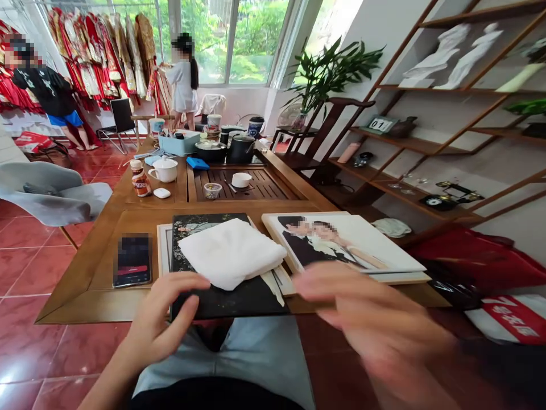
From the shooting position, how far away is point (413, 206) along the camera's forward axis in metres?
1.884

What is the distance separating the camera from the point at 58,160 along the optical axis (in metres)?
1.377

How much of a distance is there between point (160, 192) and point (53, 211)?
62.4 centimetres

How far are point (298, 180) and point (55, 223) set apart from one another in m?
1.232

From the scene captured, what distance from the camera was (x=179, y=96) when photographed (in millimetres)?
2149

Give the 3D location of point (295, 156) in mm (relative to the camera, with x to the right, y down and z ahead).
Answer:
(193, -649, 2119)

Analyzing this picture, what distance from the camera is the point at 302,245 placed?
48.7 cm

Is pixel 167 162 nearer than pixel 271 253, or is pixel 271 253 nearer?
pixel 271 253

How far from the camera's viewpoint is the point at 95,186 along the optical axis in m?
0.876

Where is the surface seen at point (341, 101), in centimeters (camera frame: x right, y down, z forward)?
(45.8, -102.5, 171.5)

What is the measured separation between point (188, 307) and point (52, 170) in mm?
1312

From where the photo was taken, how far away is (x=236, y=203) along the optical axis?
24.93 inches

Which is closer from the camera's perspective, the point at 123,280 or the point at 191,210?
the point at 123,280

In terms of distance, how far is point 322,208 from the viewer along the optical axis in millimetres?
735

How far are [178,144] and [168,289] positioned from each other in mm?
928

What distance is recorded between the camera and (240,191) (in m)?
0.782

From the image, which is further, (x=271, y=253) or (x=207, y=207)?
(x=207, y=207)

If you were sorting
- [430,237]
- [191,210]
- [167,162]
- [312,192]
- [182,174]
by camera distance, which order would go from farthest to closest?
1. [430,237]
2. [312,192]
3. [182,174]
4. [167,162]
5. [191,210]

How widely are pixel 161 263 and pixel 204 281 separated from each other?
197 millimetres

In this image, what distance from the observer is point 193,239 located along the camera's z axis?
34.9 centimetres

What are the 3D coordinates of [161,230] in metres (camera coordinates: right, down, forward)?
(-0.268, 0.085, 0.398)

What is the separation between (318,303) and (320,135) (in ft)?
6.429

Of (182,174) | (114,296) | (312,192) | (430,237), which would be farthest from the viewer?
(430,237)
